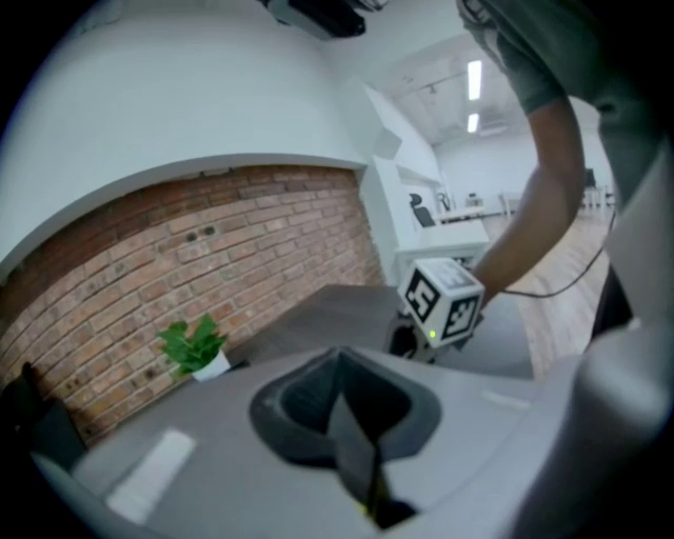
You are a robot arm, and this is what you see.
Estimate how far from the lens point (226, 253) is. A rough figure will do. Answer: around 0.49 metres
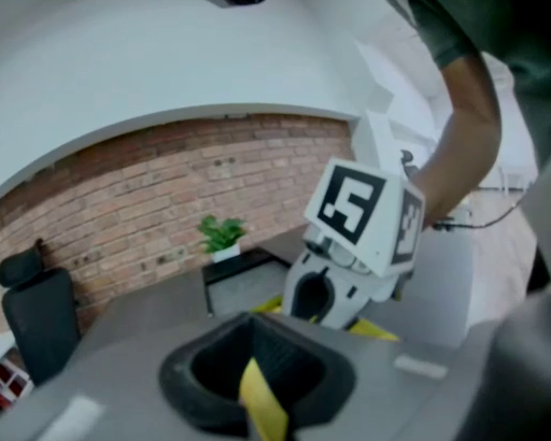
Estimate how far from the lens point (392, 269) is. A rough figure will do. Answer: around 0.10 metres
